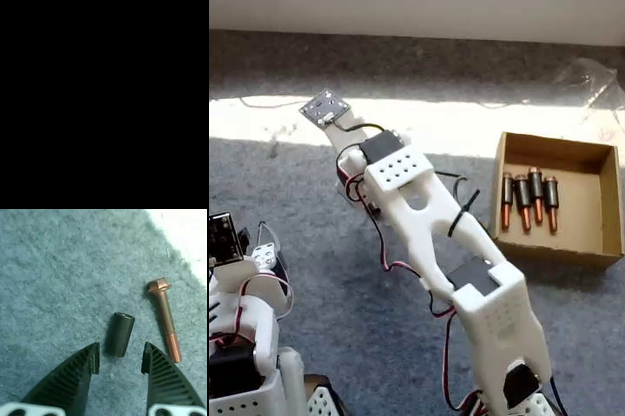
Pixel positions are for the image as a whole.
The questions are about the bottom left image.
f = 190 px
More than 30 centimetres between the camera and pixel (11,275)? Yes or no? No.
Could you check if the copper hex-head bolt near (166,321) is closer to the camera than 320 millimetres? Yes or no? Yes.
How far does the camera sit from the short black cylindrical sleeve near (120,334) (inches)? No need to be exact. 6 inches.
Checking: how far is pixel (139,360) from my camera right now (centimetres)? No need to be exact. 17 centimetres.
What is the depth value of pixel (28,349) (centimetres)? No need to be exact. 17 centimetres.
